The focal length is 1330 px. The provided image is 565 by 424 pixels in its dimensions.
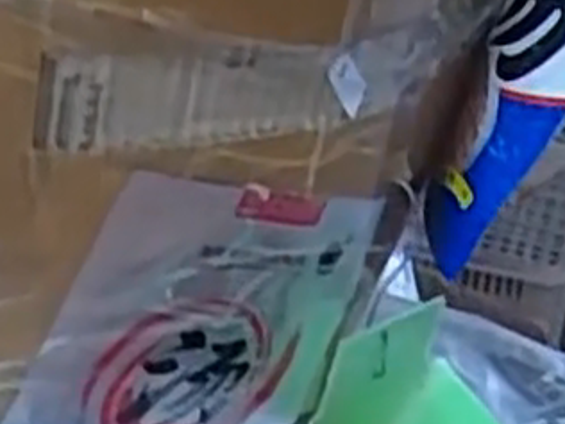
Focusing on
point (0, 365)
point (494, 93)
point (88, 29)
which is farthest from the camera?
point (494, 93)

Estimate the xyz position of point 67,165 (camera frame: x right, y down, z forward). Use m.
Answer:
(-0.065, -0.014, 0.421)

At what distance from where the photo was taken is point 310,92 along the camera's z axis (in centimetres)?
44.8

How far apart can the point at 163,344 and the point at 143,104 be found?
0.10m

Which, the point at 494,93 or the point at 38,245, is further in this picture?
the point at 494,93

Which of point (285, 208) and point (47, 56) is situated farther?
point (285, 208)

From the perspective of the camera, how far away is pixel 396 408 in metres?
0.62

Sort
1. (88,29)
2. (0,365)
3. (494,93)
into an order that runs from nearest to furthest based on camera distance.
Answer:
(88,29) → (0,365) → (494,93)

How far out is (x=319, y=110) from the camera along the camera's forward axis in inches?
17.95

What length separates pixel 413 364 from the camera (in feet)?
2.00

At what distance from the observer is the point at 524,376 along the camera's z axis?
2.315 ft

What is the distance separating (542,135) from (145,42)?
193 millimetres

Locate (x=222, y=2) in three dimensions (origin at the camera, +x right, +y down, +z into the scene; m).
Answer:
(-0.018, -0.064, 0.408)

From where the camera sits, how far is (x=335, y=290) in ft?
1.75

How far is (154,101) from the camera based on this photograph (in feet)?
1.38

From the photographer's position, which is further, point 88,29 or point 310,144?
point 310,144

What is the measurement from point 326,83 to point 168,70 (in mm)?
57

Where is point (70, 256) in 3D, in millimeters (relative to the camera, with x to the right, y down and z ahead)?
(-66, 14, 436)

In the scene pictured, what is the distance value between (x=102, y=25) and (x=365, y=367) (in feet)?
0.74

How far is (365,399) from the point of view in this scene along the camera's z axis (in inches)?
23.05

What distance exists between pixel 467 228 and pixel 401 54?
0.11 m

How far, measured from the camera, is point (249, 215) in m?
0.47

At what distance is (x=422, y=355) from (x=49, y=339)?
211 mm
